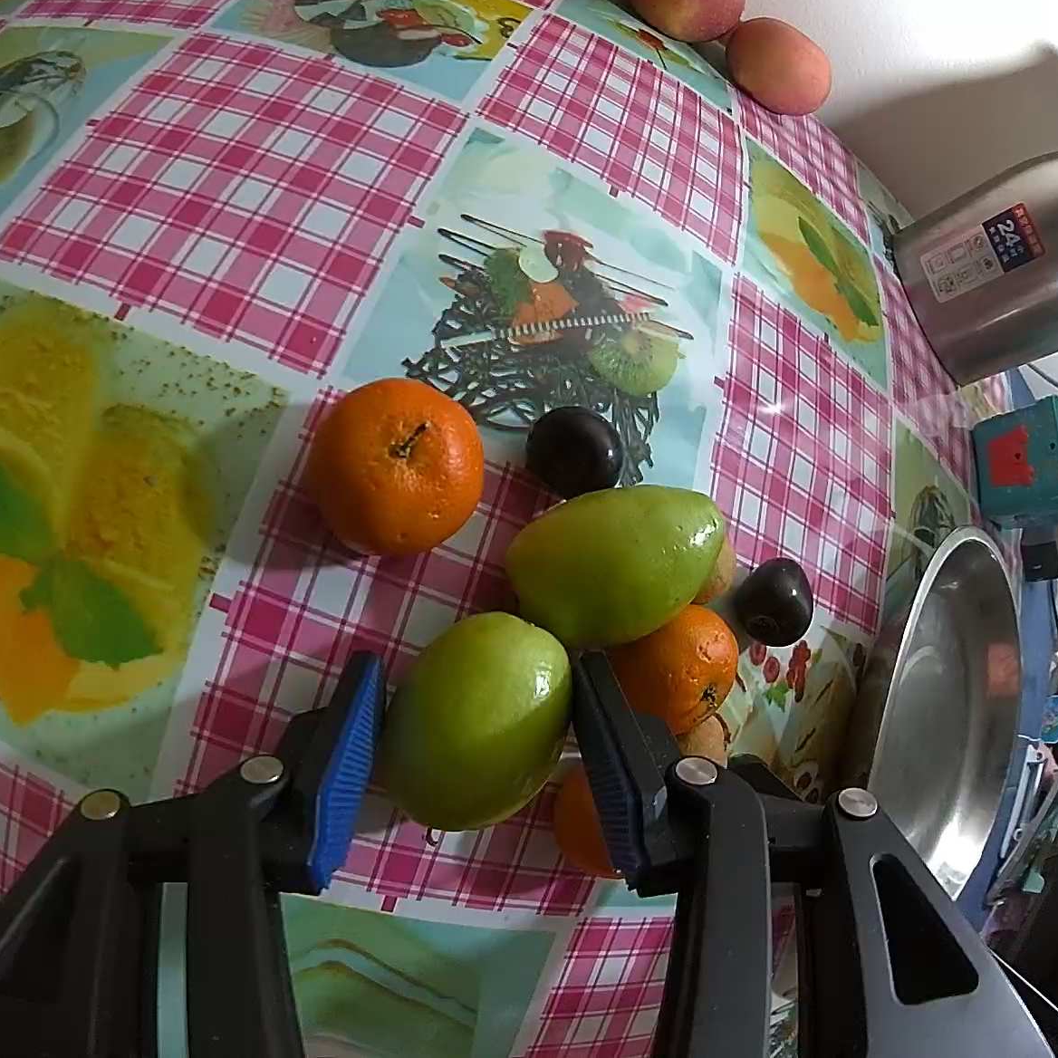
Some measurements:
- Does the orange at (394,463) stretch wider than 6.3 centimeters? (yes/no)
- No.
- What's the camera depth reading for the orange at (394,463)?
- 11.1 centimeters.
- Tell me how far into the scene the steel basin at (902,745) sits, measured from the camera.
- 20.6 centimeters.
